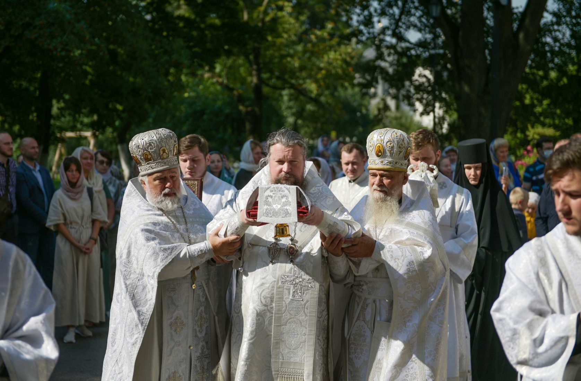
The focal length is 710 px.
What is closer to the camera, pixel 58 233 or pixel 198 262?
pixel 198 262

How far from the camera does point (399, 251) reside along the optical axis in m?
4.54

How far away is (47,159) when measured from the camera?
54.5 feet

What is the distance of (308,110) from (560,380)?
29770mm

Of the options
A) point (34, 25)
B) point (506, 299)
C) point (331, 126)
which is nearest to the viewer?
point (506, 299)

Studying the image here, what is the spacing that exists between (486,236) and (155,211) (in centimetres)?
333

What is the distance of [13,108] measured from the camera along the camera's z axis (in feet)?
52.6

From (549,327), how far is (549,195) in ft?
16.9

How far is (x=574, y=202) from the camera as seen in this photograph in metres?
3.08

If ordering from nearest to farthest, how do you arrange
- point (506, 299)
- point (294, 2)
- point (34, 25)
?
point (506, 299) → point (34, 25) → point (294, 2)

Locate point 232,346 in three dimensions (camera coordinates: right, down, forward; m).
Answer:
(-0.38, 1.02, 4.66)

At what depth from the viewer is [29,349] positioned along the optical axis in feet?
10.6

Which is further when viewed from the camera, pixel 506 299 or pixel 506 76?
pixel 506 76

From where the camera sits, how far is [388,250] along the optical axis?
4.51 m

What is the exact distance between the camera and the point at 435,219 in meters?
4.82

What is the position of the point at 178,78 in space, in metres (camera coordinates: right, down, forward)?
(-2.80, -2.80, 17.80)

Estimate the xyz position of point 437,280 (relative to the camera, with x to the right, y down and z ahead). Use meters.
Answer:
(0.97, 0.59, 4.69)

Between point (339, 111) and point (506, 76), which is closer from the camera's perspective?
point (506, 76)

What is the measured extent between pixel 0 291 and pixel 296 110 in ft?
126

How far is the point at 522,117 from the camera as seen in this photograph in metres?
20.8

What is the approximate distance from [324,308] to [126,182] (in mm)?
8756

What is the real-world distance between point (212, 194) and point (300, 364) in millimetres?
2444

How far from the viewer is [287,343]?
4.49 m
